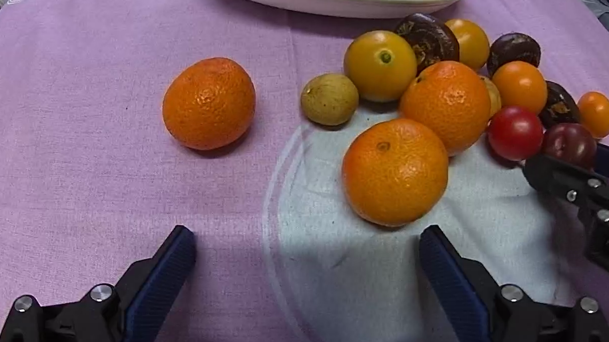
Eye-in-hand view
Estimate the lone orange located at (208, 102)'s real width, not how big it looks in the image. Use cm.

Around 4.3 cm

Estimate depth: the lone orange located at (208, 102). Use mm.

Around 120 mm

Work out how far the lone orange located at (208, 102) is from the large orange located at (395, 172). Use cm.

Around 7.7 cm

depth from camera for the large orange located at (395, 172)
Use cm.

Around 10.2 cm

